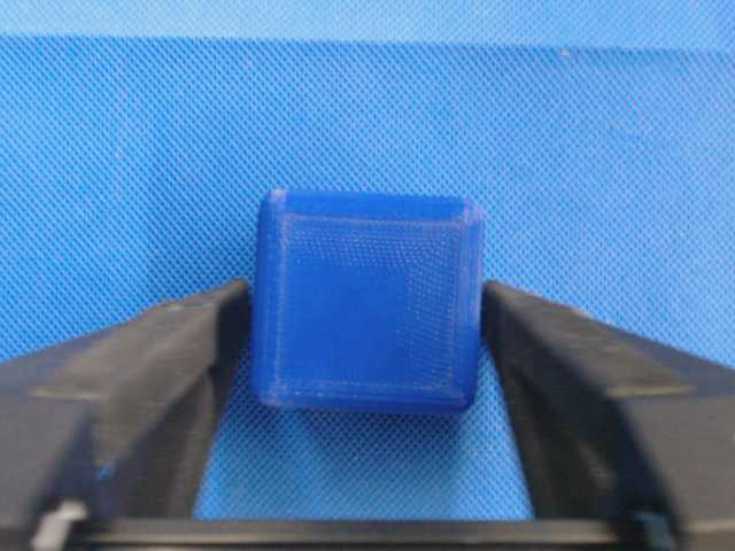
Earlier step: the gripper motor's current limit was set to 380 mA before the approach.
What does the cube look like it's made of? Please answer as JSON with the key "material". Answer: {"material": "plastic"}
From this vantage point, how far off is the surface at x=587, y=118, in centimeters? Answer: 18.0 cm
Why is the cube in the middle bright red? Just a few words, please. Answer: It's blue, not red.
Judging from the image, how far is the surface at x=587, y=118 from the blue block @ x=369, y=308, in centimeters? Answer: 8.3 cm
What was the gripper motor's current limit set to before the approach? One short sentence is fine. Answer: The current limit was set to 380 mA.
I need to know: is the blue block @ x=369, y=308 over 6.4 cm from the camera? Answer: Yes
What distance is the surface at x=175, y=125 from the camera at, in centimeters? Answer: 18.0 cm
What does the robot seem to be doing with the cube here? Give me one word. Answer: Grasping
